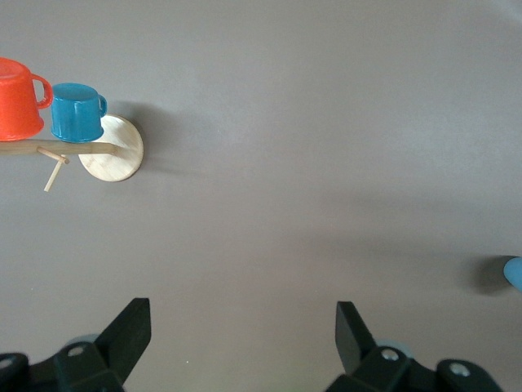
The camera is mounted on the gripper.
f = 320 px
1. Up-down offset from the TCP line to the blue cup, per the wrist camera? Give it in centimetres.
17.0 cm up
2. In the left-right direction, how far is the blue cup from the fingers? Give it in centimetres.
26.3 cm left
3. How far ahead of the fingertips is the blue cup, measured along the gripper's pointing direction? Give it in centimetres.
31.4 cm
